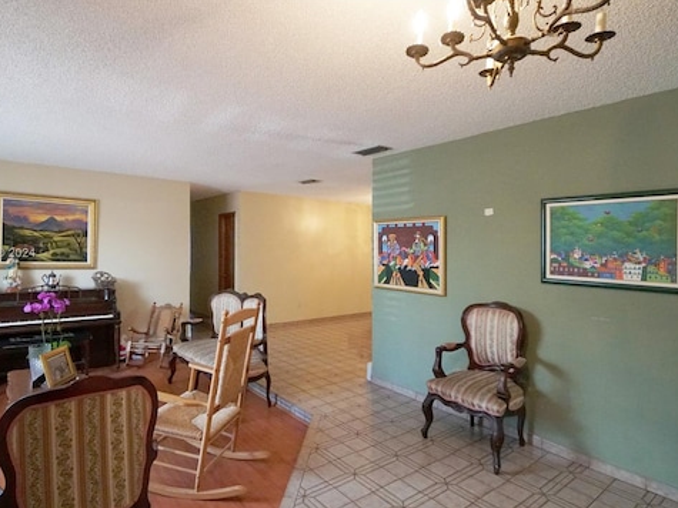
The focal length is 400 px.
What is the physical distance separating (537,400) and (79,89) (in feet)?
12.5

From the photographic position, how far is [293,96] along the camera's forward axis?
8.41 feet

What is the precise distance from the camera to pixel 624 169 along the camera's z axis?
8.97 feet

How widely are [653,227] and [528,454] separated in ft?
5.67

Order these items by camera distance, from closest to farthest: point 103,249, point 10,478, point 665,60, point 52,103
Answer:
point 10,478
point 665,60
point 52,103
point 103,249

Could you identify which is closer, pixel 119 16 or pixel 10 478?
pixel 10 478

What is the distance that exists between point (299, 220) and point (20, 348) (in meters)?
4.67

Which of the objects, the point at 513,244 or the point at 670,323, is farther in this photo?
the point at 513,244

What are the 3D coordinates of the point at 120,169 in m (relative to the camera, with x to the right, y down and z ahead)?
(-2.70, -1.05, 4.76)

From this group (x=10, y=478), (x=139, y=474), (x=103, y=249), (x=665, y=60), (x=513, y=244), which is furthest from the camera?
(x=103, y=249)

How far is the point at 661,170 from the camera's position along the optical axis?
2593 millimetres

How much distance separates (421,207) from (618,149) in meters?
1.57

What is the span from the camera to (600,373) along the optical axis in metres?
2.83

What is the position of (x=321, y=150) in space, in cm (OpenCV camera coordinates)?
(-18, -102, 395)

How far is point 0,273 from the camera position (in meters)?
4.28

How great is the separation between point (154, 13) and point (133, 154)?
2.77m

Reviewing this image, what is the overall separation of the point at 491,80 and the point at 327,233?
254 inches

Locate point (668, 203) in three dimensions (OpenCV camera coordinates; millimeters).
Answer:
(1956, -304, 2559)

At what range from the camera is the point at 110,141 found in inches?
140

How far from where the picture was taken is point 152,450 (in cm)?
157

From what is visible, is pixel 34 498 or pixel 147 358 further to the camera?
pixel 147 358

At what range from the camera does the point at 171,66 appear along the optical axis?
2.12 metres

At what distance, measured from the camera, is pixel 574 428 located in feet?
9.60
